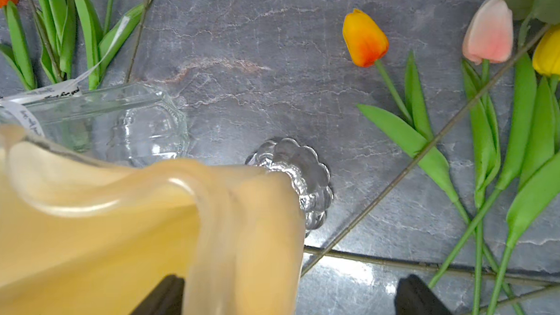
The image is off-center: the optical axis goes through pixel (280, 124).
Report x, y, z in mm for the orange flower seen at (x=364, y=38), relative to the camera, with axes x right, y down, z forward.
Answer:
(62, -59, 254)
